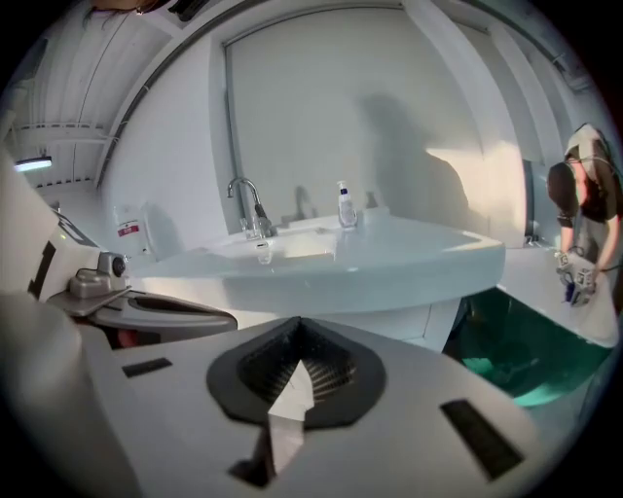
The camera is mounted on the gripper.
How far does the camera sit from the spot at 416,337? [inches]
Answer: About 6 inches.
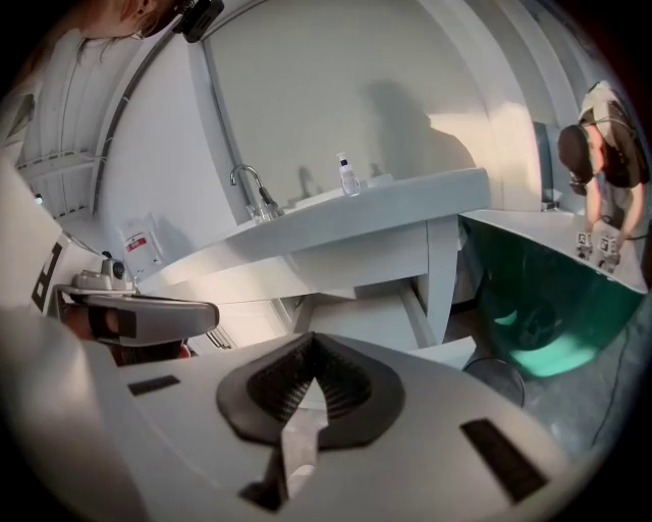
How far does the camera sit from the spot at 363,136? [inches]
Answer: About 23 inches.
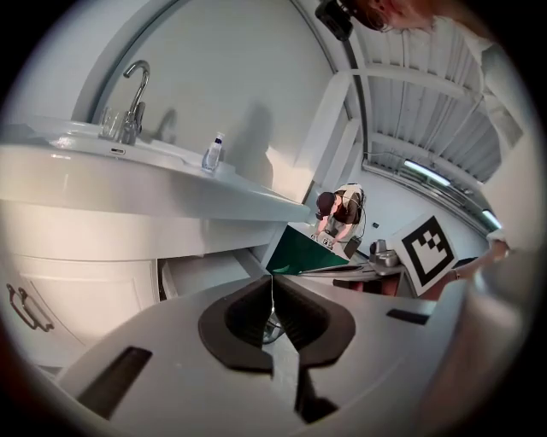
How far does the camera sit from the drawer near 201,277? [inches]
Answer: About 11 inches.
